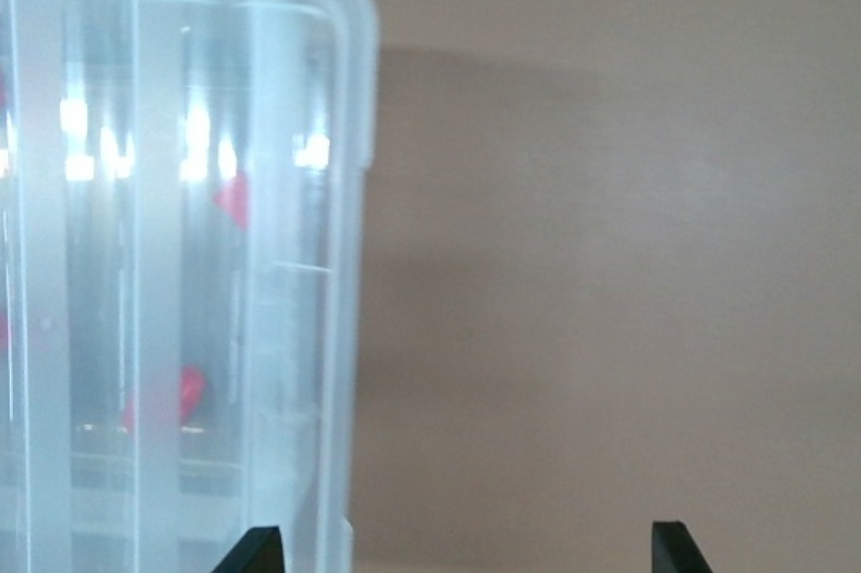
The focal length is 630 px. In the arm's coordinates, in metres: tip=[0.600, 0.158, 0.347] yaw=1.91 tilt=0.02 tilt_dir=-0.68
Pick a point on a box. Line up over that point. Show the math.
Box: at (180, 86)
Where the gripper would land: (498, 328)
Gap right in the image ≈ -0.180 m
Gap up in the image ≈ 0.164 m
Image right, in the arm's axes = (cos(yaw), sin(yaw)) = (cos(1.91), sin(1.91)) = (-0.333, 0.943)
Image up, in the arm's axes = (-sin(yaw), cos(yaw)) = (-0.943, -0.333)
Move = gap right × image right + gap up × image up = -0.180 × (-0.333, 0.943) + 0.164 × (-0.943, -0.333) = (-0.095, -0.224) m
Goal = tip + move = (0.600, 0.158) + (-0.095, -0.224) = (0.505, -0.066) m
Distance to move = √((-0.095)² + (-0.224)²) = 0.243 m
Already lined up (within 0.02 m)? 0.243 ≥ 0.02, so no
